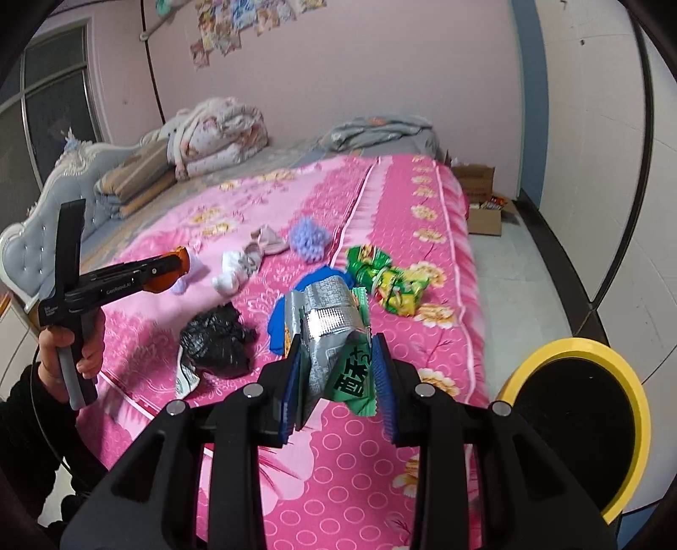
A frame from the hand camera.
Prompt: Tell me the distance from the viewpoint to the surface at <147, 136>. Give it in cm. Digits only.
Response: 159.2

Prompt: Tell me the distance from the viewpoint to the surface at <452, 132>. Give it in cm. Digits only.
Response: 136.1

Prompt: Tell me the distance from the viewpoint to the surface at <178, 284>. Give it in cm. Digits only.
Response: 37.5

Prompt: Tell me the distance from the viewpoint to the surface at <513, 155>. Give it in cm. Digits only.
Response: 129.1

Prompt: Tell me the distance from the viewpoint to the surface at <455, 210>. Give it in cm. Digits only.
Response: 49.9

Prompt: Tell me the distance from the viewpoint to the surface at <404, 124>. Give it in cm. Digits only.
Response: 121.1

